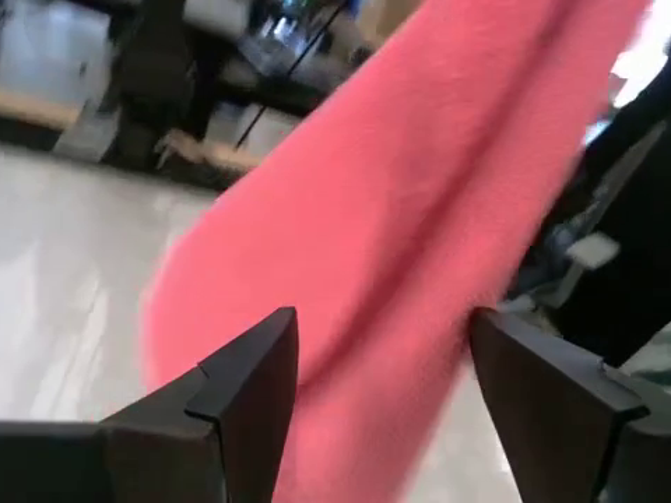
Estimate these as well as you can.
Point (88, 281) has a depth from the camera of 398 millimeters.
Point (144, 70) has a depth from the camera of 487 millimeters.
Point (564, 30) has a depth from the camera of 109 millimeters.
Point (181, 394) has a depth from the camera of 66 millimeters.
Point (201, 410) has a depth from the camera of 61 millimeters.
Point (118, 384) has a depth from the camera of 319 millimeters.
